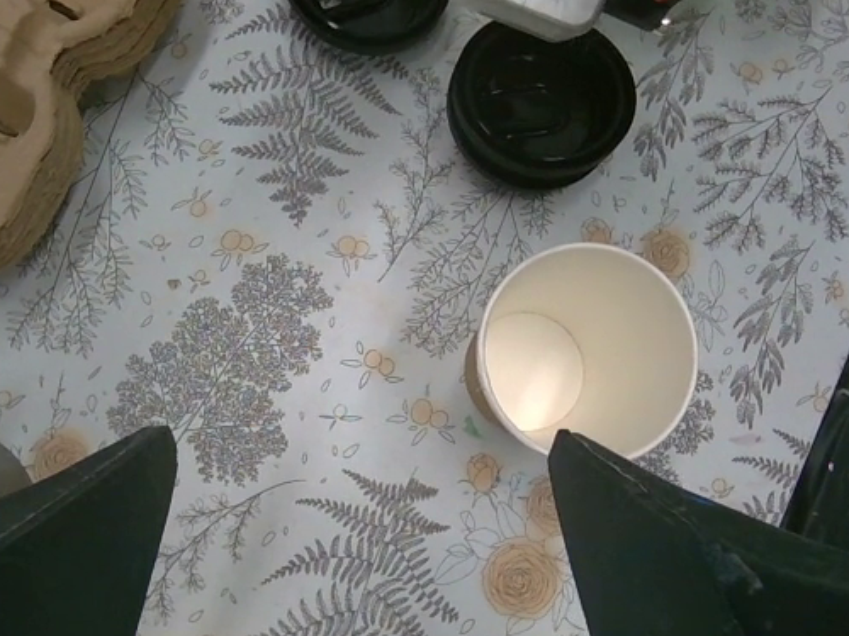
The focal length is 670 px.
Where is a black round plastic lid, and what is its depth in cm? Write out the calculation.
Position in the image: (539, 112)
Edges: (448, 101), (634, 114)
Apparent size = sqrt((634 - 448)**2 + (114 - 101)**2) = 186 px
True size ~ 9.1 cm
Distance from the camera = focal length * true size / apparent size = 670 * 9.1 / 186 = 32.8 cm
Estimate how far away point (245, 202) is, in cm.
34.8
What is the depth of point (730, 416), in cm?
35.2
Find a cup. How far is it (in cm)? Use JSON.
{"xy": [583, 346], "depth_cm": 34.0}
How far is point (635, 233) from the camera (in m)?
0.36
